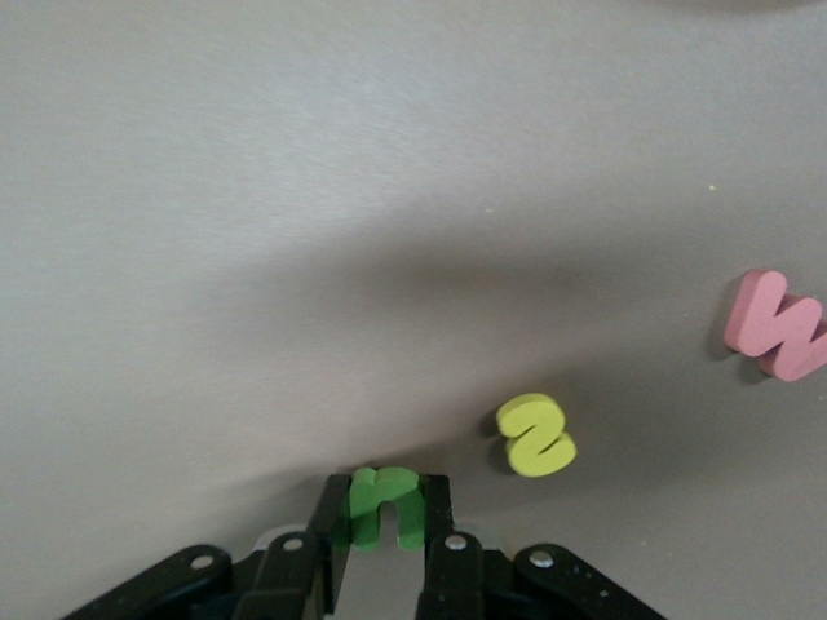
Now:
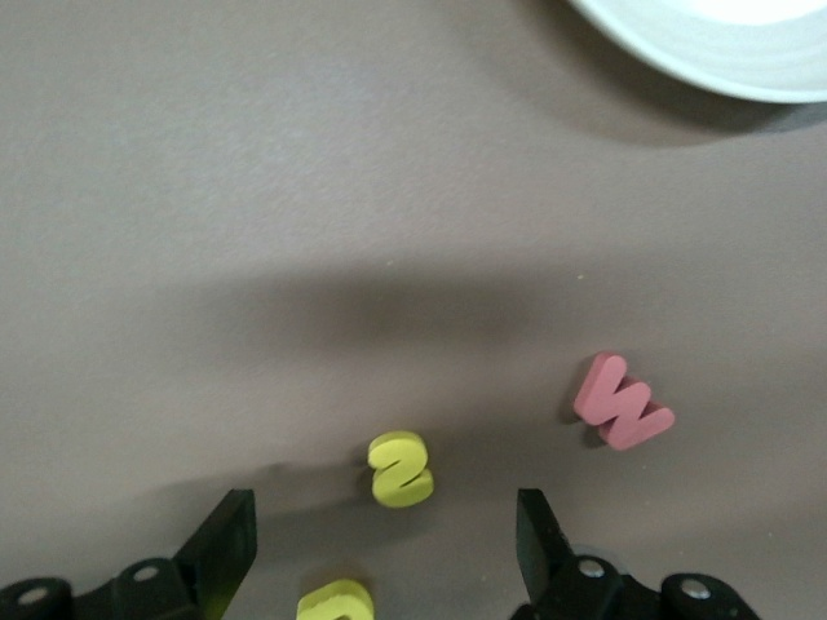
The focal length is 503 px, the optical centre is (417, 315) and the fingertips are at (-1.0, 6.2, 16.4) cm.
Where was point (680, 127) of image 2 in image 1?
out of view
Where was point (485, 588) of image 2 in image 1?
[646, 554]
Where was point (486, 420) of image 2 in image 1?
[623, 368]
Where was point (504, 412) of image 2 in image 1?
[643, 357]
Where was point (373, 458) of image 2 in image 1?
[504, 426]
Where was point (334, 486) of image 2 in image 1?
[464, 461]
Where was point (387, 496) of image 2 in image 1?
[525, 466]
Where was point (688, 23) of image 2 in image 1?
out of view
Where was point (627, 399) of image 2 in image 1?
[792, 321]
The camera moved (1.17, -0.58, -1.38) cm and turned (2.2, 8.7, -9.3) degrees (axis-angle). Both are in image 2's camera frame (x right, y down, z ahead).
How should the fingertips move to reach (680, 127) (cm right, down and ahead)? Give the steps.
Same point in image 1: out of view, so can't triangulate
Depth ≈ 16.5 cm
Right of the camera ≈ 8.7 cm
Down from the camera ≈ -6.3 cm
Offset = (right, down, depth) - fingertips = (8.7, -6.3, 16.5) - (-1.0, 6.2, 16.4) = (9.7, -12.5, 0.1) cm
Between the fingers? no
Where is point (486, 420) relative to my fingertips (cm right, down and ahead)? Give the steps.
Same point in image 1: (623, 368)
Lens distortion: small
Without the rotation = (623, 368) rotated by (-2.2, -8.7, 9.3) degrees = (528, 410)
Parallax in x = 528 - 486 = 42 px
Pixels from centre = 528 - 417 = 111 px
Depth = (focal length · move right - pixels from centre · move ahead) / parallax = (503 · 1.17 - 111 · (-1.38)) / 42 = (588.51 - (-153.18)) / 42 = 741.69 / 42 = 17.7 cm
Right of the camera = (x - centre x) · depth / focal length = (486 - 417) · 17.7 / 503 = 2.4 cm
Down from the camera = (y - centre y) · depth / focal length = (420 - 315) · 17.7 / 503 = 3.7 cm
Offset = (right, down, depth) - fingertips = (2.4, 3.7, 17.7) - (-1.0, 6.2, 16.4) = (3.4, -2.5, 1.3) cm
Between the fingers? no
